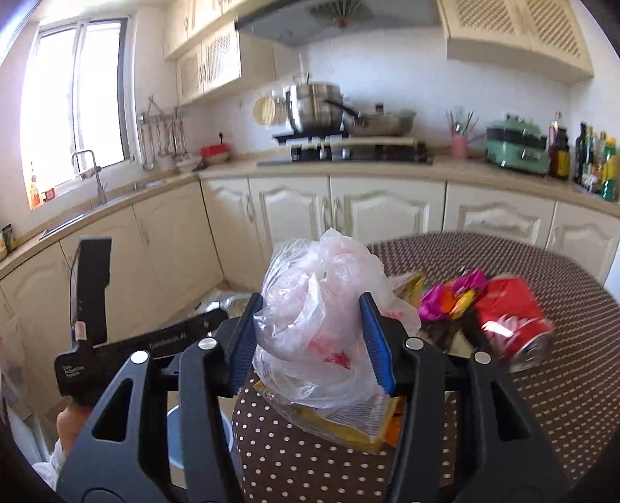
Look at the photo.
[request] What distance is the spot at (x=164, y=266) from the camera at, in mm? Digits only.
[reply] 1093
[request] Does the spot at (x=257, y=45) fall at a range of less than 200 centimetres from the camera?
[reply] Yes
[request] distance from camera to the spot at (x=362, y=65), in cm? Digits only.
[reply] 103.6
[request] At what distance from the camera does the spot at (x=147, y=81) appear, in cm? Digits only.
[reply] 115.5
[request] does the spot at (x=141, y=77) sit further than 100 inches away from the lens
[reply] No
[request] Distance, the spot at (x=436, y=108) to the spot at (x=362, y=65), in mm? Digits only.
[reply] 464
